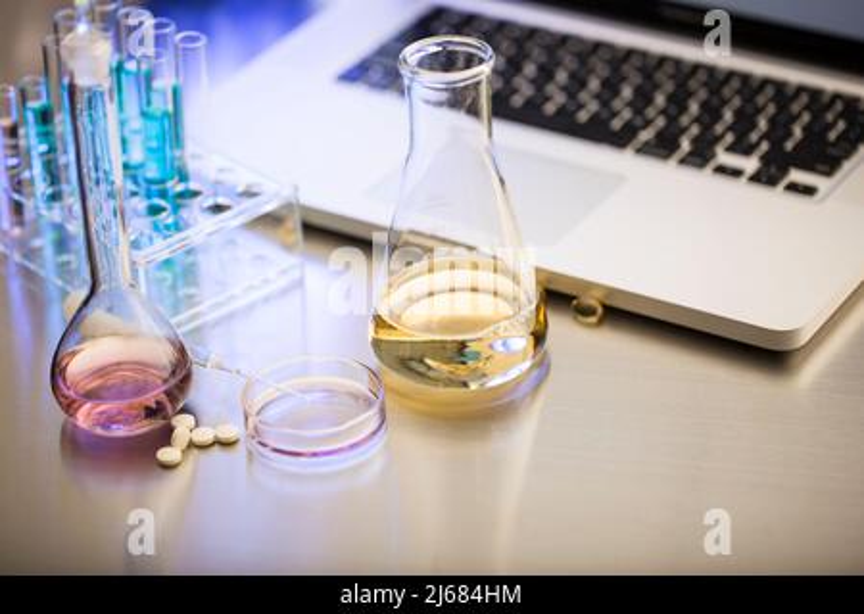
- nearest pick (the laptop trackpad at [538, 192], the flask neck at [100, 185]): The flask neck.
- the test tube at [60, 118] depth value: 120.6 cm.
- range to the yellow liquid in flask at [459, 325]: 108.4 cm.
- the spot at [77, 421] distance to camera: 108.6 cm.
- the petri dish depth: 109.3 cm.
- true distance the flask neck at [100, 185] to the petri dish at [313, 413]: 13.7 cm.
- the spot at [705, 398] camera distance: 110.3 cm.
